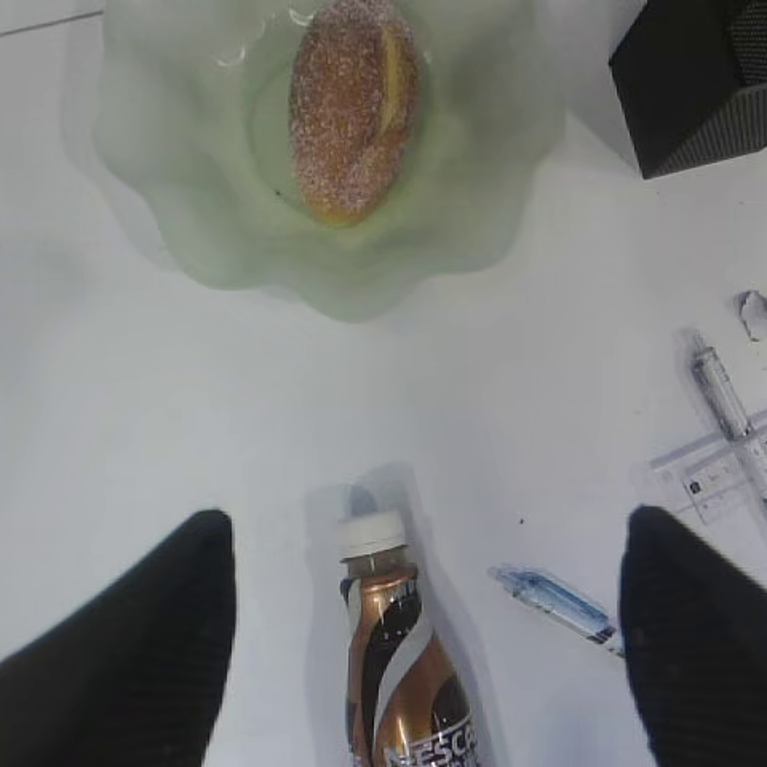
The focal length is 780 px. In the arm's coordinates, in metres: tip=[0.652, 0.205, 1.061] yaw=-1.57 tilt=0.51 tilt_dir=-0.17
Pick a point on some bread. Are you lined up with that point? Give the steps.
Bread: pixel (355, 87)
Where the gripper would land: (369, 493)
Error right in the image ≈ -0.011 m
Error up in the image ≈ 0.186 m
Image right, in the arm's axes = (cos(yaw), sin(yaw)) = (cos(-1.57), sin(-1.57)) = (0.001, -1.000)
Image up, in the arm's axes = (-sin(yaw), cos(yaw)) = (1.000, 0.001)
Move = error right × image right + error up × image up = -0.011 × (0.001, -1.000) + 0.186 × (1.000, 0.001) = (0.186, 0.011) m
New position = tip + move = (0.652, 0.205) + (0.186, 0.011) = (0.838, 0.216) m
Length of the move = √(0.186² + 0.011²) = 0.186 m
Lined up (within 0.02 m)? 0.186 ≥ 0.02, so no
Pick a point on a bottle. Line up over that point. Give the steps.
Bottle: pixel (408, 710)
Where the gripper would land: (369, 493)
Error right in the image ≈ 0.017 m
Error up in the image ≈ -0.089 m
Image right, in the arm's axes = (cos(yaw), sin(yaw)) = (cos(-1.57), sin(-1.57)) = (0.001, -1.000)
Image up, in the arm's axes = (-sin(yaw), cos(yaw)) = (1.000, 0.001)
Move = error right × image right + error up × image up = 0.017 × (0.001, -1.000) + (-0.089) × (1.000, 0.001) = (-0.089, -0.017) m
New position = tip + move = (0.652, 0.205) + (-0.089, -0.017) = (0.563, 0.188) m
Length of the move = √((-0.089)² + (-0.017)²) = 0.091 m
Already lined up (within 0.02 m)? 0.091 ≥ 0.02, so no
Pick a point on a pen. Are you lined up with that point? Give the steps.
Pen: pixel (710, 374)
Where the gripper would land: (369, 493)
Error right in the image ≈ 0.179 m
Error up in the image ≈ 0.064 m
Image right, in the arm's axes = (cos(yaw), sin(yaw)) = (cos(-1.57), sin(-1.57)) = (0.001, -1.000)
Image up, in the arm's axes = (-sin(yaw), cos(yaw)) = (1.000, 0.001)
Move = error right × image right + error up × image up = 0.179 × (0.001, -1.000) + 0.064 × (1.000, 0.001) = (0.064, -0.179) m
New position = tip + move = (0.652, 0.205) + (0.064, -0.179) = (0.716, 0.026) m
Length of the move = √(0.064² + (-0.179)²) = 0.190 m
Lined up (within 0.02 m)? 0.190 ≥ 0.02, so no
